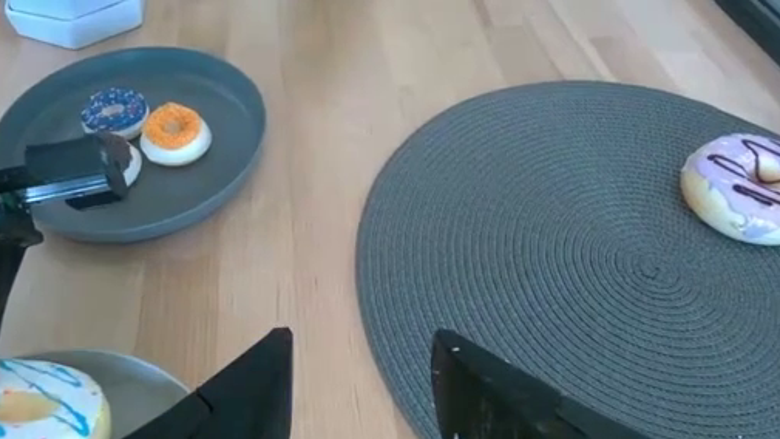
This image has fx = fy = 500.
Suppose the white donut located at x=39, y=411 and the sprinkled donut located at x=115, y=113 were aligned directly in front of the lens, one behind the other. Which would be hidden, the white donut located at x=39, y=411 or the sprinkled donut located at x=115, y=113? The sprinkled donut.
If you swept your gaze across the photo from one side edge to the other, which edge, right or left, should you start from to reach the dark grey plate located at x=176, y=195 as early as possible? Left.
